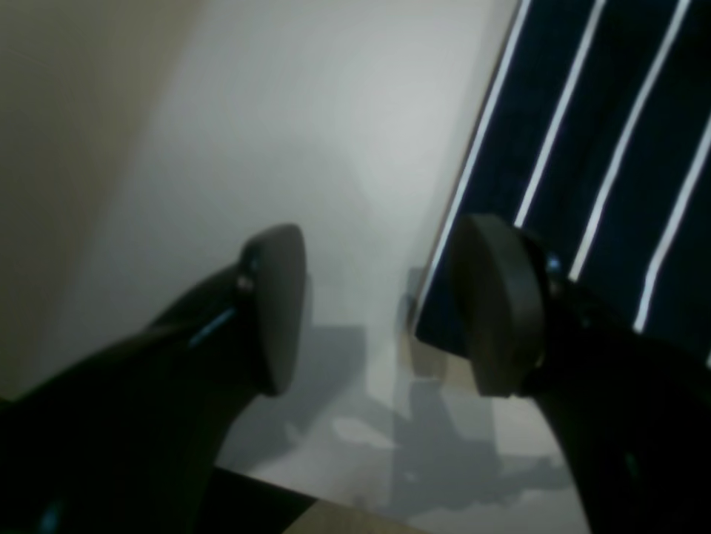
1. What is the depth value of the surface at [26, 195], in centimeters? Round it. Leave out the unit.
26
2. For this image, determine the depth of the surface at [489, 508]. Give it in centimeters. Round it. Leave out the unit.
16
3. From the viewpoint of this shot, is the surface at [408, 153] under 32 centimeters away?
Yep.
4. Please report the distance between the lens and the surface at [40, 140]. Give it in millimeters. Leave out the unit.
259
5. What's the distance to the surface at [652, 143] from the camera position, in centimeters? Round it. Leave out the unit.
14
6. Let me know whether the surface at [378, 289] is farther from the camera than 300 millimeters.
Nope.
